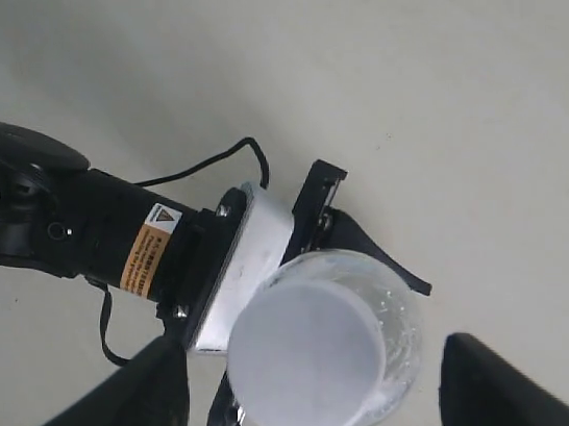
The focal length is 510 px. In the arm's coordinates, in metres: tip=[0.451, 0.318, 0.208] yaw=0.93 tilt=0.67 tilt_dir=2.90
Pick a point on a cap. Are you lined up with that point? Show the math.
Cap: at (306, 360)
Going straight down, the gripper lands at: (317, 376)
Gap right in the image ≈ 0.000 m
Gap up in the image ≈ 0.004 m
Image right, in the arm's axes = (cos(yaw), sin(yaw)) = (cos(0.93), sin(0.93)) = (0.598, 0.802)
Image up, in the arm's axes = (-sin(yaw), cos(yaw)) = (-0.802, 0.598)
Move = gap right * image right + gap up * image up = 0.000 * (0.598, 0.802) + 0.004 * (-0.802, 0.598) = (-0.003, 0.002) m
New position = tip + move = (0.451, 0.318) + (-0.003, 0.002) = (0.448, 0.320) m
Length of the move = sqrt((-0.003)^2 + 0.002^2) = 0.004 m
Lined up (within 0.02 m)? 0.004 < 0.02, so yes
